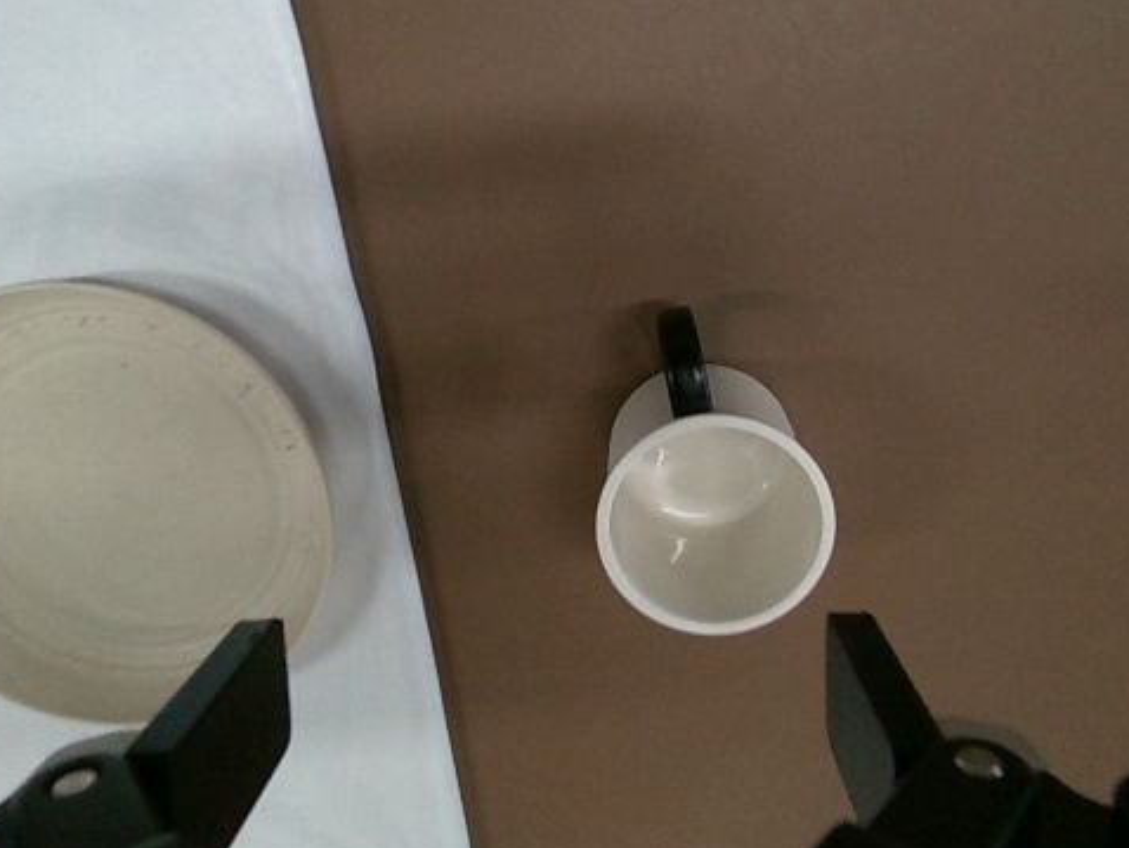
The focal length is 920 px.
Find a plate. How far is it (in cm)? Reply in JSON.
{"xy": [88, 483], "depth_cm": 43.9}
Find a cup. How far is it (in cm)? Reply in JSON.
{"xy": [714, 513], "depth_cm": 44.6}
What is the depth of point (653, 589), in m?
0.39
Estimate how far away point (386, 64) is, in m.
0.40
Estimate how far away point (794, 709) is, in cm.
47.3
